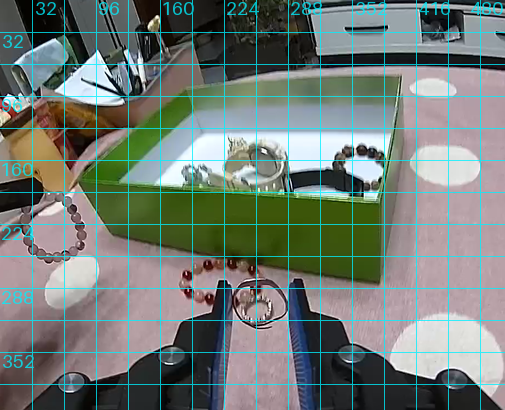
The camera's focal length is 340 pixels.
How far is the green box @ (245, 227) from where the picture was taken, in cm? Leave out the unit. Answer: 23
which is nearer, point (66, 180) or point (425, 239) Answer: point (425, 239)
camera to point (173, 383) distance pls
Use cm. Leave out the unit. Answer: 7
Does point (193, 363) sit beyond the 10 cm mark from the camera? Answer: no
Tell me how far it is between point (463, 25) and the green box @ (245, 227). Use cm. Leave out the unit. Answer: 179
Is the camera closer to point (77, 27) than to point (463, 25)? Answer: no
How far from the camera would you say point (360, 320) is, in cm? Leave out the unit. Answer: 20
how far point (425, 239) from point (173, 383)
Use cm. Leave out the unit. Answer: 22
